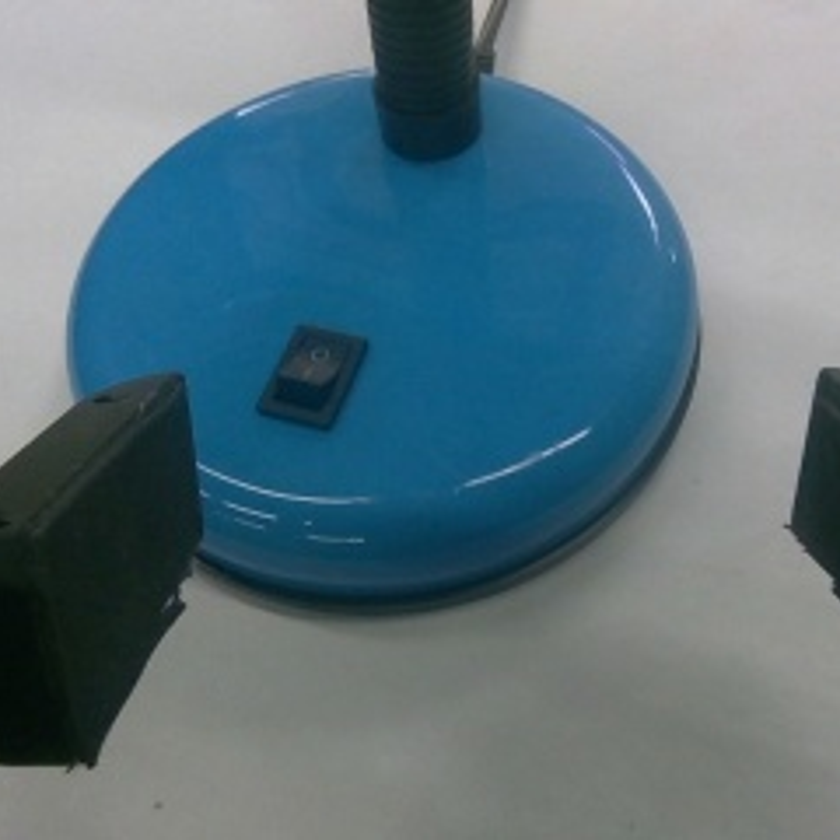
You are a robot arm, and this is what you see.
the depth at the small black switch @ column 306, row 386?
Depth: 14.1 cm.
Teleop here, how wide is the small black switch @ column 306, row 386 so I can set the jaws?
Best guess: 1.3 cm.
